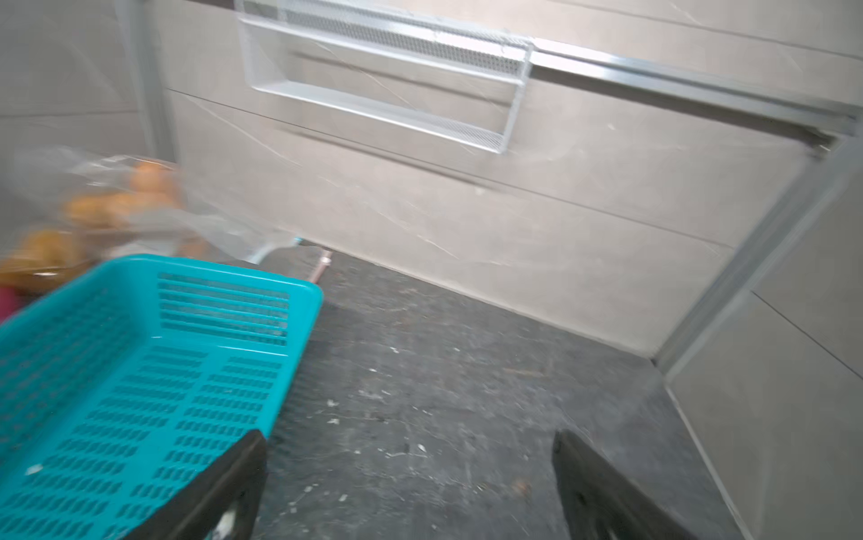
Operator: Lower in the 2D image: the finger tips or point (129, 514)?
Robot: Point (129, 514)
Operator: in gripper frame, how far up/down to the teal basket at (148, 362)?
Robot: Down: 176 millimeters
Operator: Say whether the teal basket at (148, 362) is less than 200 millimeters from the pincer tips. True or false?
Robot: False
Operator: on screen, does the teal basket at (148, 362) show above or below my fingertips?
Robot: Above
